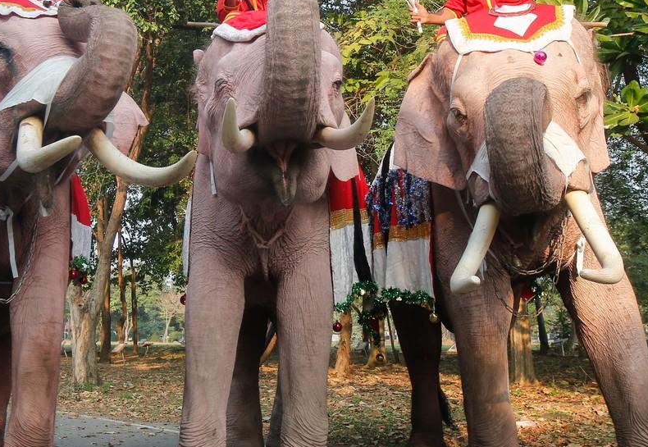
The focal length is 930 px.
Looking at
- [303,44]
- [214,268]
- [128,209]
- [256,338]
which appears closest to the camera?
[303,44]

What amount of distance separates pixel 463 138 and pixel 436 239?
2.46 ft

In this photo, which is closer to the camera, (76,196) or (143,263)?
(76,196)

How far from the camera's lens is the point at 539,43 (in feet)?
18.2

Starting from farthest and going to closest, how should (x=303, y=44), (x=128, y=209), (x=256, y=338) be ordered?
(x=128, y=209)
(x=256, y=338)
(x=303, y=44)

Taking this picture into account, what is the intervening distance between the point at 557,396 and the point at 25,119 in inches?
418

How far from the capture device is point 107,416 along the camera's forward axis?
476 inches

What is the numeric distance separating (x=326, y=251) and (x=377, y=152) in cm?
666

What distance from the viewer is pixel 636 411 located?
526cm

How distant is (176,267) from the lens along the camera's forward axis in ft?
67.9

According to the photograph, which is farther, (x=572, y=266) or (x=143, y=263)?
(x=143, y=263)

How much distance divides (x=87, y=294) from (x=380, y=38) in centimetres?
706

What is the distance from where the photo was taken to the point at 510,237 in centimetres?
549

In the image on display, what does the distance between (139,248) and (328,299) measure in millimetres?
20285

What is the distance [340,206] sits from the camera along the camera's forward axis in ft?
20.8

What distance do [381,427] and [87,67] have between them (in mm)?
6298

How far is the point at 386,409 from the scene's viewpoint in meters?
12.1

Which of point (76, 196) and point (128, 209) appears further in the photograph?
point (128, 209)

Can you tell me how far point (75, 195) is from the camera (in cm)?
642

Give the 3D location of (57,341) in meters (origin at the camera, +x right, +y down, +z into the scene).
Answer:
(-1.58, 0.70, 5.51)

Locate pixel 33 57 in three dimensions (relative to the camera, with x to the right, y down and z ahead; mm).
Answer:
(-1740, -991, 5502)

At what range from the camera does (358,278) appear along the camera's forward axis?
6960 mm

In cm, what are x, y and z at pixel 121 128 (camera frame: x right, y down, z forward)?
(-126, -59, 575)
